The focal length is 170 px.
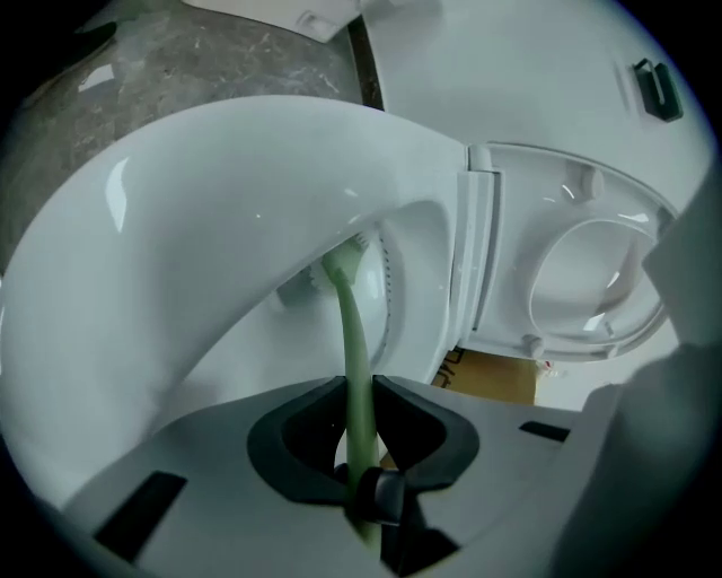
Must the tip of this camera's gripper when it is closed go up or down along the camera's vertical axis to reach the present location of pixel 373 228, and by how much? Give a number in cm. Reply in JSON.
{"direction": "up", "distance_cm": 15.2}

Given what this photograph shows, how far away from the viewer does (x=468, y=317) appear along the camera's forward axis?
0.301m

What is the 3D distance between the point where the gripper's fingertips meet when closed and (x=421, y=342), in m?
0.211

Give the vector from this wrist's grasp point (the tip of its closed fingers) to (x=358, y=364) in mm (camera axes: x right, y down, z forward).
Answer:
(-10, -2, 1)

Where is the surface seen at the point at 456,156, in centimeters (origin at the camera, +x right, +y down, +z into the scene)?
(10.6, -14.8, 14.5)

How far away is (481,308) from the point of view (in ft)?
1.010

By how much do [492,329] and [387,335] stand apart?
23.3 centimetres

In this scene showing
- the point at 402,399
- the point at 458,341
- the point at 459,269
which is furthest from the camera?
the point at 458,341

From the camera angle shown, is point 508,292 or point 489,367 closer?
point 508,292

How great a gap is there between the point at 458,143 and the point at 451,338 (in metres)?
0.311

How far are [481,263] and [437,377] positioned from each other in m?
0.257

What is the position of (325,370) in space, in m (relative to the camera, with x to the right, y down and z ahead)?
(-0.065, 0.151, 0.295)

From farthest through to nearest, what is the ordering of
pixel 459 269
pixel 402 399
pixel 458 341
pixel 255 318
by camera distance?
pixel 458 341
pixel 255 318
pixel 459 269
pixel 402 399

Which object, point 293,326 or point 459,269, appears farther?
point 293,326

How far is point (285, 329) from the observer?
316 millimetres

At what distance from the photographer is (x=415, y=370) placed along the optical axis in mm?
272

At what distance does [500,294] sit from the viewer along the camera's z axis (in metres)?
0.268

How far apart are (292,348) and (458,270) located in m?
0.314

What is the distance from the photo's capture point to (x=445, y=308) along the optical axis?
266 mm

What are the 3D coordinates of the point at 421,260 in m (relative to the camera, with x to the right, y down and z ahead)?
(0.092, -0.045, 0.248)

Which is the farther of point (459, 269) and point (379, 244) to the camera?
point (379, 244)

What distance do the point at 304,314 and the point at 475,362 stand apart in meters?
0.414

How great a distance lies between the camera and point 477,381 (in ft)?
1.011

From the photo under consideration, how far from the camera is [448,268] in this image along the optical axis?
232 mm

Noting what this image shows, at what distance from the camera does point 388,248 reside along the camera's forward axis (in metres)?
0.284

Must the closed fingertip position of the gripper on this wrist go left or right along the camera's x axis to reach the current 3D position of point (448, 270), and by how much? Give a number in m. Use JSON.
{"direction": "right", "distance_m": 0.121}

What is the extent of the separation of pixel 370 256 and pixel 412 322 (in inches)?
5.63
